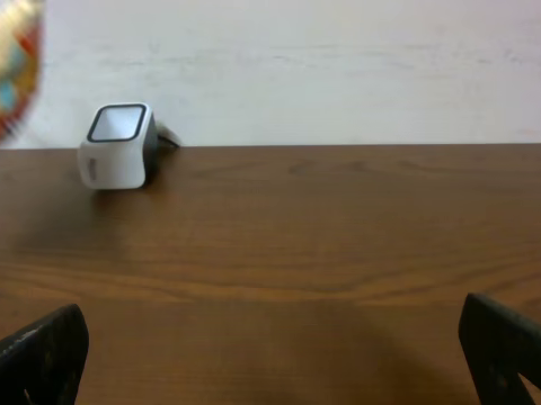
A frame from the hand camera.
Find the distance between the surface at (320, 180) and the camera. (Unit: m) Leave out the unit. 0.502
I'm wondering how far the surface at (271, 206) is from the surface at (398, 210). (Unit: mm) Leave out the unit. 151
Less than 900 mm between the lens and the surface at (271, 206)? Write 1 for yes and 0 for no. 1
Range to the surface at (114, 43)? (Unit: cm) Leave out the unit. 53.6
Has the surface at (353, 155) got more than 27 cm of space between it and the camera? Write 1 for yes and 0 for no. 1
